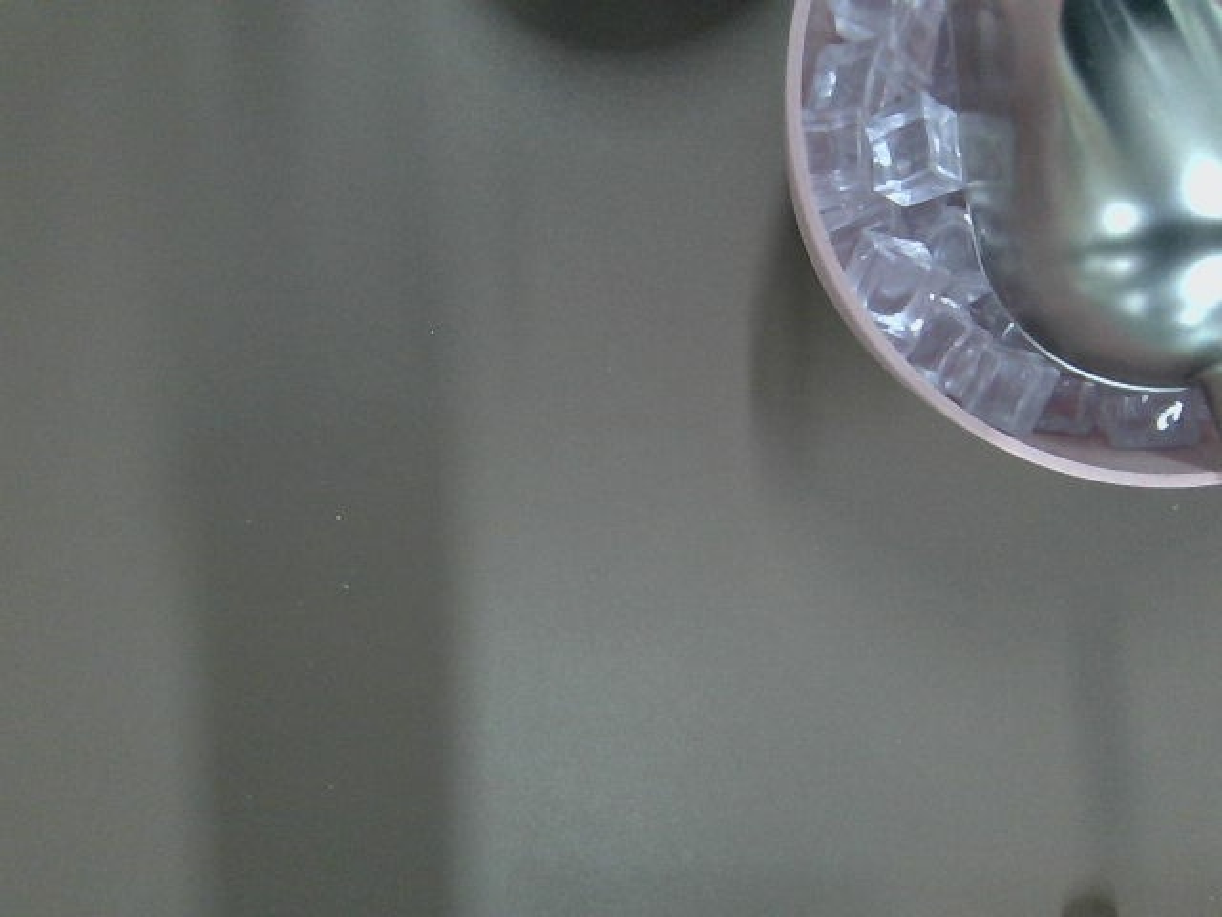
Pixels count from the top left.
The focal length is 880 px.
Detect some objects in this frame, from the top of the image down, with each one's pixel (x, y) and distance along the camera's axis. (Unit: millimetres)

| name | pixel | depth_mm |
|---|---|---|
| clear plastic ice cube | [915, 35] | 265 |
| clear plastic ice cube | [841, 77] | 259 |
| clear plastic ice cube | [835, 138] | 258 |
| clear plastic ice cube | [913, 142] | 260 |
| metal scoop | [1095, 165] | 231 |
| clear plastic ice cube | [846, 214] | 257 |
| clear plastic ice cube | [949, 239] | 258 |
| clear plastic ice cube | [888, 272] | 255 |
| clear plastic ice cube | [959, 369] | 251 |
| clear plastic ice cube | [1009, 390] | 252 |
| clear plastic ice cube | [1072, 405] | 255 |
| clear plastic ice cube | [1158, 419] | 251 |
| pink bowl | [1093, 459] | 237 |

